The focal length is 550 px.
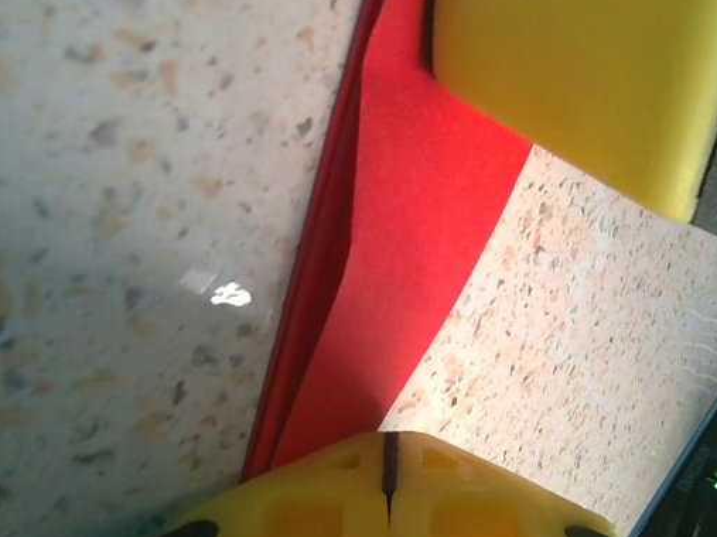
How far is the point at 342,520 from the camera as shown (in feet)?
0.213

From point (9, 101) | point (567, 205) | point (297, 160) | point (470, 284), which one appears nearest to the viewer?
point (9, 101)

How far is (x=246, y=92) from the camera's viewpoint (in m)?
0.061

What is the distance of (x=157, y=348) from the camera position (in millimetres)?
62

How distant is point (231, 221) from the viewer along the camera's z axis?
0.210 feet

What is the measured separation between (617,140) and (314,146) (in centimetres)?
3.6

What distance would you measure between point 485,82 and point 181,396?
0.177 ft

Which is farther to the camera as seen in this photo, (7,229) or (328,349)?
(328,349)

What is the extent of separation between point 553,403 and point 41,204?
136 millimetres

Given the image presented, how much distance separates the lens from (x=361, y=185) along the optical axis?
74 mm

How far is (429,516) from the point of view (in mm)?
65

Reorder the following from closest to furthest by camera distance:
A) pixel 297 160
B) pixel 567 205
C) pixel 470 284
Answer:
pixel 297 160
pixel 470 284
pixel 567 205

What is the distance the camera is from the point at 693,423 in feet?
1.037

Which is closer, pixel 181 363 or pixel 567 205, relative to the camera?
pixel 181 363

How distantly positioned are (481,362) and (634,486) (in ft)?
0.608

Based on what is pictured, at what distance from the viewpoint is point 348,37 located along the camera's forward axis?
0.224 ft

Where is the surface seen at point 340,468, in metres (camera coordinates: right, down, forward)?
(-0.003, 0.028, 0.078)

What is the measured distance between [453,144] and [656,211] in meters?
0.033

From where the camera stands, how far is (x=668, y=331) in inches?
8.57

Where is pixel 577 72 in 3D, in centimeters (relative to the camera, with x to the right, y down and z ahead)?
(2.5, -2.2, 6.0)

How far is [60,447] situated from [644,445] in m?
0.250

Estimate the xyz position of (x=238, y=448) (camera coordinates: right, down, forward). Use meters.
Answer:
(-0.016, 0.024, 0.074)

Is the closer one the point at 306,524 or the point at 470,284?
the point at 306,524
